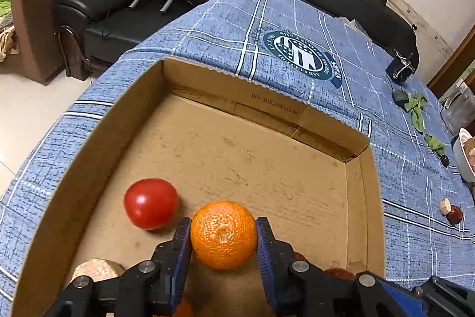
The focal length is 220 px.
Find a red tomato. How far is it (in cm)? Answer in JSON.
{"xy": [151, 200], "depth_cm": 11.4}
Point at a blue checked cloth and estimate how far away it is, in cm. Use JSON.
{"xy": [254, 32], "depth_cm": 29.7}
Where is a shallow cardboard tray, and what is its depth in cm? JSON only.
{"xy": [204, 129], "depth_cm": 18.0}
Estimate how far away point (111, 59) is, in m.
0.90
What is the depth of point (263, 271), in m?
0.09
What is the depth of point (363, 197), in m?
0.17
